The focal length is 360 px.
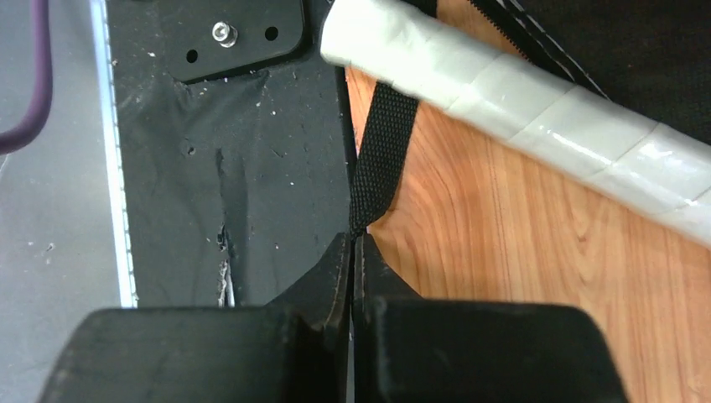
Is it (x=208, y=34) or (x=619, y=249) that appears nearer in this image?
(x=619, y=249)

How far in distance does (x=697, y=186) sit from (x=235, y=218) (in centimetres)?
16.8

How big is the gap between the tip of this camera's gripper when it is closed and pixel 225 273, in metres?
0.058

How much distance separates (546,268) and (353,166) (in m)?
0.084

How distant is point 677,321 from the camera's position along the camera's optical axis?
12.3cm

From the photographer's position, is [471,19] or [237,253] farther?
[237,253]

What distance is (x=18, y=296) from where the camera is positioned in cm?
20.3

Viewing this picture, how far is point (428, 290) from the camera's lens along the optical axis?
0.477 ft

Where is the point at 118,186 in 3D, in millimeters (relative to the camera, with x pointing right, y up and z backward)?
(-120, 6, -183)

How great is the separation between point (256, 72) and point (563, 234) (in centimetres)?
14.4

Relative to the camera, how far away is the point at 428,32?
12.3 centimetres

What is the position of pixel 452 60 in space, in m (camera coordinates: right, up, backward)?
(0.034, 0.047, -0.121)

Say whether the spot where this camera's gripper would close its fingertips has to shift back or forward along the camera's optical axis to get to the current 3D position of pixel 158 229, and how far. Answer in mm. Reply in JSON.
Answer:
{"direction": "forward", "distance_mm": 27}

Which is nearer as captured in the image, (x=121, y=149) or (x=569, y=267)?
(x=569, y=267)

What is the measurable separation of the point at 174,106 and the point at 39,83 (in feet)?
0.301

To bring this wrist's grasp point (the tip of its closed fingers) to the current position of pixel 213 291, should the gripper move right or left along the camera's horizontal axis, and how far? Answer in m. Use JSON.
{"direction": "left", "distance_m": 0.059}

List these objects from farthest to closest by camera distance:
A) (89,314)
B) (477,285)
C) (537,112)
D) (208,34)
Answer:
(89,314) → (208,34) → (477,285) → (537,112)

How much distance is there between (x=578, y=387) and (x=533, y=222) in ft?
0.381

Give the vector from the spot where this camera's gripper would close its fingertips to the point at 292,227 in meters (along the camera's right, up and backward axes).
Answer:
(-0.020, 0.005, -0.009)

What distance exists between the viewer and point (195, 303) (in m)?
0.171

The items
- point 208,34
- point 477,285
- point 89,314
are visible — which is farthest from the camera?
point 89,314

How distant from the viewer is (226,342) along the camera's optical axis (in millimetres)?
32

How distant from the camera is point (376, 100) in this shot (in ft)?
0.484

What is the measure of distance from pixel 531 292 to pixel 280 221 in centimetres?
10.6

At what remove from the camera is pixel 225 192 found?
16.7 centimetres

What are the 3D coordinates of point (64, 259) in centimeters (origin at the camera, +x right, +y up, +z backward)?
(-15.7, -3.3, -19.4)

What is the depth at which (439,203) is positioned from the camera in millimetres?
144
